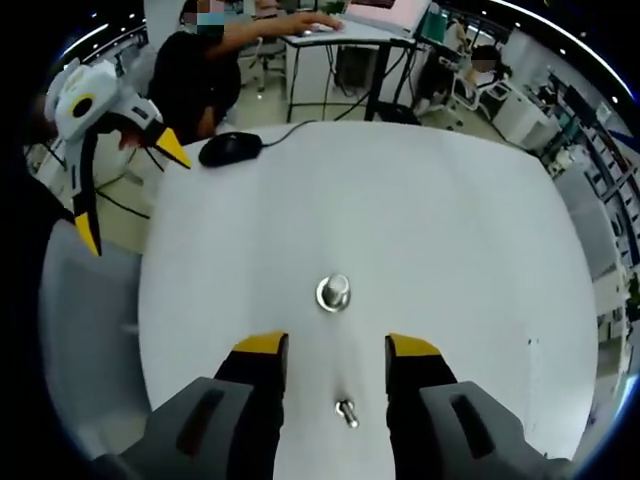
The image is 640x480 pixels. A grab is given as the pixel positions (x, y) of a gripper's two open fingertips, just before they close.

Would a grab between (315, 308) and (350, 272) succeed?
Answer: Yes

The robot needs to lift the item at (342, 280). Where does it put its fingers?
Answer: [[315, 281], [354, 297]]

